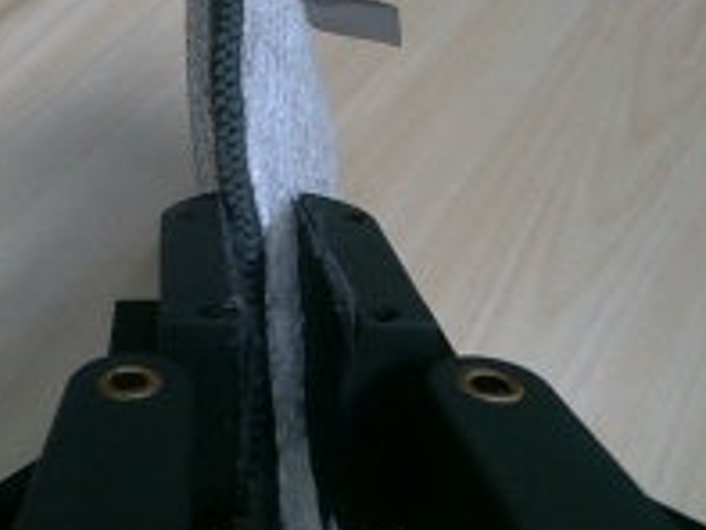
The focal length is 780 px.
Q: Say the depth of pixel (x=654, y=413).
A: 228 millimeters.
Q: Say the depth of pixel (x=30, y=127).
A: 187 millimeters.
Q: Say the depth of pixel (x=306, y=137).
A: 131 millimeters.
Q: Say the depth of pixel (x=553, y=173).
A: 255 millimeters.
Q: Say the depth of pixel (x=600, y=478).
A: 65 millimeters.
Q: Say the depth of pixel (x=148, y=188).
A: 194 millimeters.
